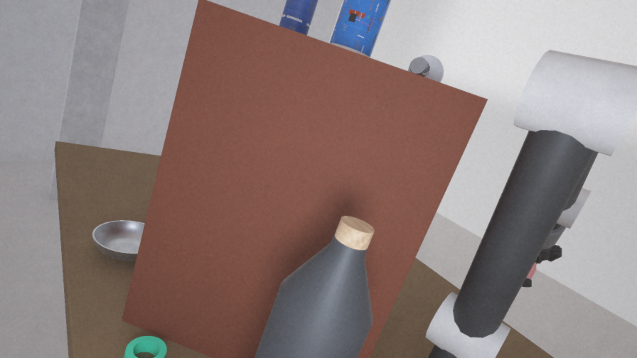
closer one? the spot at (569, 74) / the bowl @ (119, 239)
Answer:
the spot at (569, 74)
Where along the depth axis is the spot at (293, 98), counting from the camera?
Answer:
416 mm
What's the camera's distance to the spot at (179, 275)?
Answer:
486 mm
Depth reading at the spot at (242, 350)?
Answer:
498 mm
